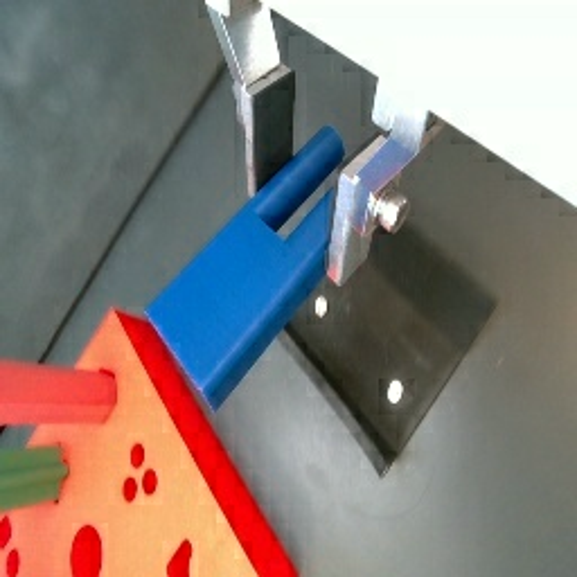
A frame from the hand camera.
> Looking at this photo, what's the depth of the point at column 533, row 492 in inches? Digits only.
8.9
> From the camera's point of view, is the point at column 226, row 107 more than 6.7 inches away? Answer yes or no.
yes
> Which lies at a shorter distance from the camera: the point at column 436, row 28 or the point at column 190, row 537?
point at column 436, row 28
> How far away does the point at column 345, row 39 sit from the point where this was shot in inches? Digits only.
3.2
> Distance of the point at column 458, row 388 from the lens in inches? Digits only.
9.9
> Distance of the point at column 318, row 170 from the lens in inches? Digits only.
6.4
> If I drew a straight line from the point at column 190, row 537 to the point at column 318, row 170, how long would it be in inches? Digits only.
8.4
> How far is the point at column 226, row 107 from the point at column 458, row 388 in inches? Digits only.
12.0
